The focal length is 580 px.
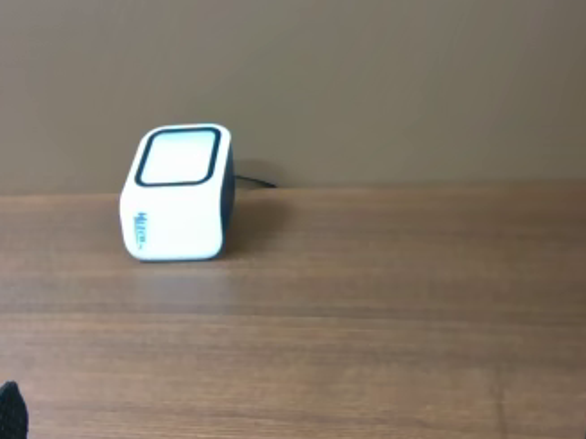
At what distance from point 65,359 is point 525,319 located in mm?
321

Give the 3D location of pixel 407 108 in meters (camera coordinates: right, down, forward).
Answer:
(0.118, -0.114, 0.590)

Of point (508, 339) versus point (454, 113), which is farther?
point (454, 113)

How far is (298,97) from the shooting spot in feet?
1.965

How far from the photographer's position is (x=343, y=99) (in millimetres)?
594

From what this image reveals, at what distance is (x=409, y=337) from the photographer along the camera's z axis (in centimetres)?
39.6

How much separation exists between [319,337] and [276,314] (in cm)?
4.3

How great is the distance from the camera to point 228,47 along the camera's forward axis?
1.914 feet

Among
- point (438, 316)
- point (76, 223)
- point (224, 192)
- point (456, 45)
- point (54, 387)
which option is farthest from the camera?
point (76, 223)

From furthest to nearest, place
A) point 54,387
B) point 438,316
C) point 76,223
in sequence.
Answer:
point 76,223, point 438,316, point 54,387

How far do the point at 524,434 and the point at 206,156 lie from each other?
345mm

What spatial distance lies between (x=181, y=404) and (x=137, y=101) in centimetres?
36.9

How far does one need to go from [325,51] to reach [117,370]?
1.166 ft

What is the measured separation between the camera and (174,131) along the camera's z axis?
56.6 cm

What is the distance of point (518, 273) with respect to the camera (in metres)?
0.454

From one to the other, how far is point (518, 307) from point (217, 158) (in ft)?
0.928

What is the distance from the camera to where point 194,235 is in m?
0.503

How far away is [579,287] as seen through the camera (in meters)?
0.430

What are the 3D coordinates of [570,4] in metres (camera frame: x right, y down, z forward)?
(0.257, -0.199, 0.524)

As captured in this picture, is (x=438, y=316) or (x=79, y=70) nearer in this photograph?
(x=438, y=316)

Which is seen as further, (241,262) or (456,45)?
(456,45)

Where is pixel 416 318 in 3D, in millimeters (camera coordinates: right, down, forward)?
(88, 70, 414)

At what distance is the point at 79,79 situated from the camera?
0.621m
